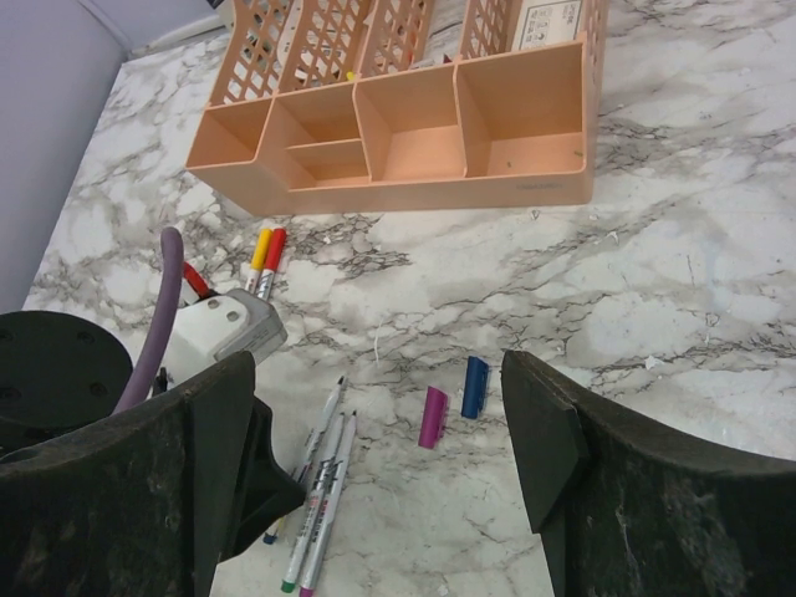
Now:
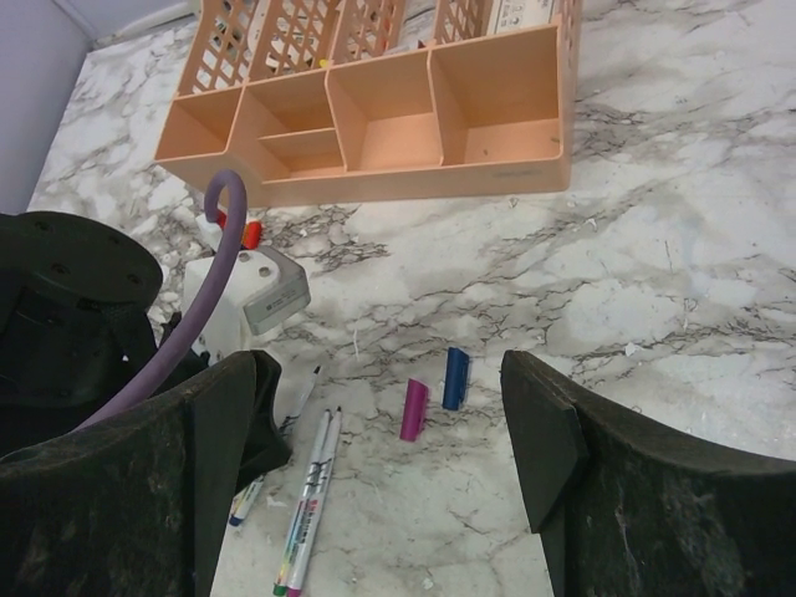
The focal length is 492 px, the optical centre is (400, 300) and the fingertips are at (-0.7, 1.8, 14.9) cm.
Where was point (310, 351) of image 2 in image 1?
[331, 356]
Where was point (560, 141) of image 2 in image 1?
[583, 154]
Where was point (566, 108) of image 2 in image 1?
[590, 122]
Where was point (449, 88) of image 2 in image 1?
[474, 102]
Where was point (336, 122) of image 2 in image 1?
[362, 133]
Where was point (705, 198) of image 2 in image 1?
[729, 213]
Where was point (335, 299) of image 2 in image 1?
[356, 306]
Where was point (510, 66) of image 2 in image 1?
[535, 81]
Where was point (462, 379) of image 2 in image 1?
[481, 388]
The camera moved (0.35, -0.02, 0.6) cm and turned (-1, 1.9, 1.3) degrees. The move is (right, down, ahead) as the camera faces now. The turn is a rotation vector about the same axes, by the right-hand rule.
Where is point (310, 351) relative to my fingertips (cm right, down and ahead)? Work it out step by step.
In image 1: (331, 356)
Lens distortion: small
Corrected for the turn = (331, 356) rotated by (1, -1.9, -1.3) degrees = (316, 349)
Parallax in x = 316 - 310 = 6 px, too small to triangulate
Depth ~ 39.3 cm
Right of the camera = (x - centre x) * depth / focal length = (310 - 400) * 39.3 / 492 = -7.2 cm
Down from the camera = (y - centre y) * depth / focal length = (351 - 300) * 39.3 / 492 = 4.1 cm
Offset = (right, down, depth) - fingertips = (-7.2, 4.1, 39.3) - (-0.7, 1.8, 14.9) = (-6.5, 2.3, 24.4) cm
Would closing now pinch that exact spot? no
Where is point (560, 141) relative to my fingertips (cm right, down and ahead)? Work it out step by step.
In image 1: (583, 154)
Lens distortion: small
Corrected for the turn = (583, 154) rotated by (1, -1.9, -1.3) degrees = (562, 142)
Parallax in x = 562 - 560 = 2 px, too small to triangulate
Depth ~ 30.8 cm
Right of the camera ~ 10.1 cm
Down from the camera ~ -10.1 cm
Offset = (right, down, depth) - fingertips = (10.1, -10.1, 30.8) - (-0.7, 1.8, 14.9) = (10.8, -11.9, 15.9) cm
Would closing now pinch that exact spot? no
